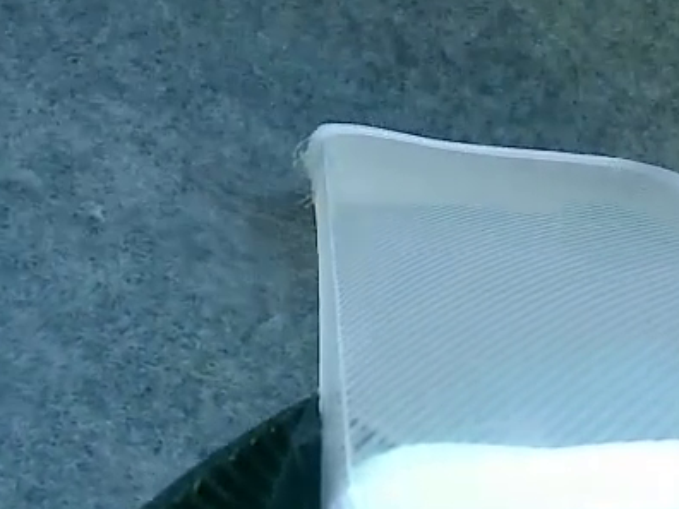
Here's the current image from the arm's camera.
Question: depth of the spot at <47, 132>
I need it in inches. Format: JSON
Answer: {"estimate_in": 12.2}

Question: depth of the spot at <115, 213>
I need it in inches. Format: JSON
Answer: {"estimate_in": 12.1}

Question: depth of the spot at <167, 14>
I need it in inches. Format: JSON
Answer: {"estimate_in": 12.5}

Question: depth of the spot at <498, 139>
I need it in inches. Format: JSON
Answer: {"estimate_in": 12.4}

Question: depth of the spot at <184, 278>
I need it in inches. Format: JSON
Answer: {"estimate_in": 11.9}

Question: depth of the spot at <367, 506>
I need it in inches. Format: JSON
Answer: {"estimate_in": 3.8}

Question: Is it more than 5 inches from the camera to the spot at <208, 434>? Format: JSON
Answer: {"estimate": true}

